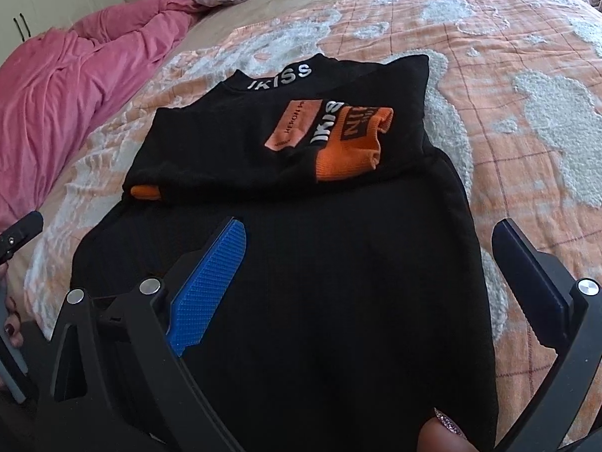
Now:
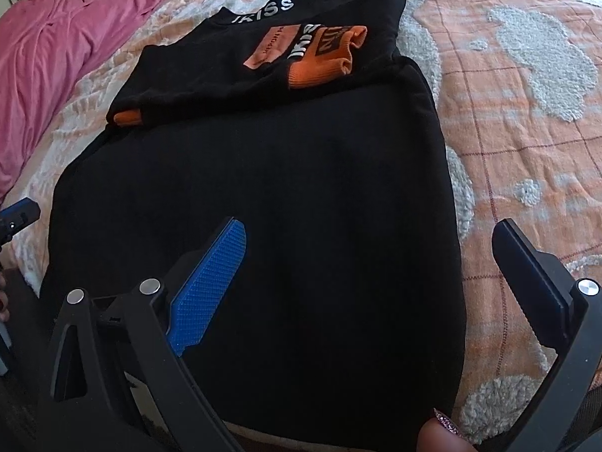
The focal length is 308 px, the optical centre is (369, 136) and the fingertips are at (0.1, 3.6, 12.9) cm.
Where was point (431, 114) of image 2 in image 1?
[466, 217]
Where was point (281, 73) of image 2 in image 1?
[308, 165]
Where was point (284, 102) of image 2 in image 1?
[311, 195]
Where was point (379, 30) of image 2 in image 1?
[406, 113]
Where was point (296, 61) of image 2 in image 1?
[321, 148]
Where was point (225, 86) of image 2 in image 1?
[248, 172]
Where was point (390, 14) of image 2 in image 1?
[415, 91]
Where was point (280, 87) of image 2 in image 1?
[308, 181]
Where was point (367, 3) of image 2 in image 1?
[390, 77]
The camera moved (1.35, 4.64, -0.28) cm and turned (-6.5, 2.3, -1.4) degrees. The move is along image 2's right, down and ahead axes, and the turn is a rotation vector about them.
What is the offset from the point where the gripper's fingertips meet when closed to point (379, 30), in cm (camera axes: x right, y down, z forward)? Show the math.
In image 1: (406, 113)
Lens distortion: too large to triangulate
Depth by eye ≈ 27.4 cm
Right of the camera ≈ 0.9 cm
Down from the camera ≈ -9.8 cm
From the fingertips = (right, down, depth) - fingertips = (0.9, -9.8, 27.4) - (0.1, 3.6, 12.9) = (0.8, -13.4, 14.5) cm
Would the fingertips close on that exact spot? no
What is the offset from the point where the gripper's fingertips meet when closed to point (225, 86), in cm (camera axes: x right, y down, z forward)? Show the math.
In image 1: (248, 172)
Lens distortion: too large to triangulate
Depth by eye ≈ 25.7 cm
Right of the camera ≈ -13.1 cm
Down from the camera ≈ -4.6 cm
From the fingertips = (right, down, depth) - fingertips = (-13.1, -4.6, 25.7) - (0.1, 3.6, 12.9) = (-13.2, -8.2, 12.8) cm
Would the fingertips close on that exact spot? no
